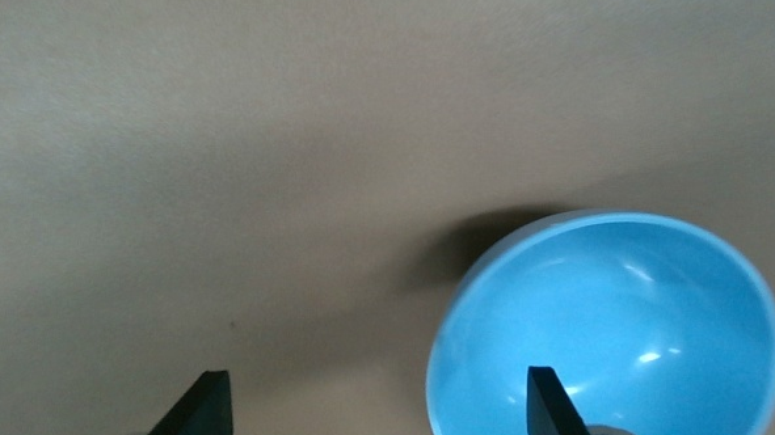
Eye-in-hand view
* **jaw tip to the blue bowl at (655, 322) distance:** 13.5 cm
